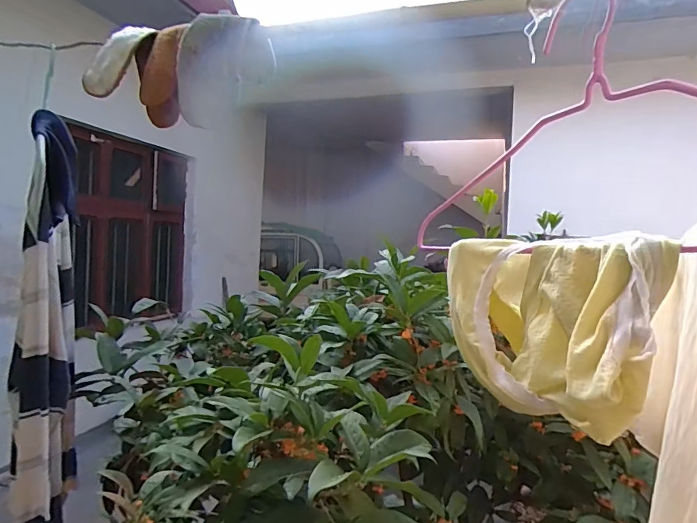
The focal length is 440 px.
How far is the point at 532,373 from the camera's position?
0.37 m

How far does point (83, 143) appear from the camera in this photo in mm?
2445

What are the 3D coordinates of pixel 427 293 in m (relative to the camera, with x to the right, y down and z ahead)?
(0.110, 0.044, 0.610)

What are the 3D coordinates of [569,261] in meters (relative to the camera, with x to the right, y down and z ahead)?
(0.182, 0.000, 0.360)

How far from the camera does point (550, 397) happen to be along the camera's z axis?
35.2 cm

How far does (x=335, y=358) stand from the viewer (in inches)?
27.76

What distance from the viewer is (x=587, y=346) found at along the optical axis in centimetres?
31.5

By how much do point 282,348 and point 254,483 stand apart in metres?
0.14

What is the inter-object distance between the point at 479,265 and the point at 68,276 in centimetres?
71.8

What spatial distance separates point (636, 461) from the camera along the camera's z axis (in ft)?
2.09

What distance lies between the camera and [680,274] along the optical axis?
18.49 inches

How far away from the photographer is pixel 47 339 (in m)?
0.49

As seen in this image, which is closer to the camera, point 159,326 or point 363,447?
point 363,447

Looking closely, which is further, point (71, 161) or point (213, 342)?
point (213, 342)

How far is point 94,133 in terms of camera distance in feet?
8.22

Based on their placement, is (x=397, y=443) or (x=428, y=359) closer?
(x=397, y=443)

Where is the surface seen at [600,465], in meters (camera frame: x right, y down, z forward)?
(0.368, 0.298, 0.642)

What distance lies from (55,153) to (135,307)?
438 millimetres

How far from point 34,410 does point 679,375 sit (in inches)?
27.79

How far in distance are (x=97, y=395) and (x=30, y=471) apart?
370 mm

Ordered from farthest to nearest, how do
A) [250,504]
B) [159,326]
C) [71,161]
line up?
[159,326], [71,161], [250,504]

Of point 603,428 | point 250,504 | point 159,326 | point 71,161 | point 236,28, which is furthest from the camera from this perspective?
point 159,326

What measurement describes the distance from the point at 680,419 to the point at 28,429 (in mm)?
702
